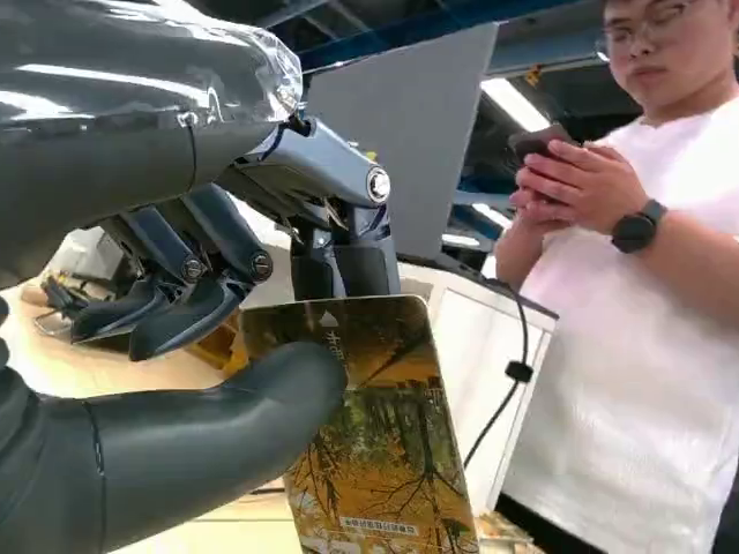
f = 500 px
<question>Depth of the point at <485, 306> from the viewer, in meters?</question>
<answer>0.509</answer>
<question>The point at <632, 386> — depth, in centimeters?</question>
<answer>57.8</answer>
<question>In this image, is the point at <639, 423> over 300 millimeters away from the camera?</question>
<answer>Yep</answer>
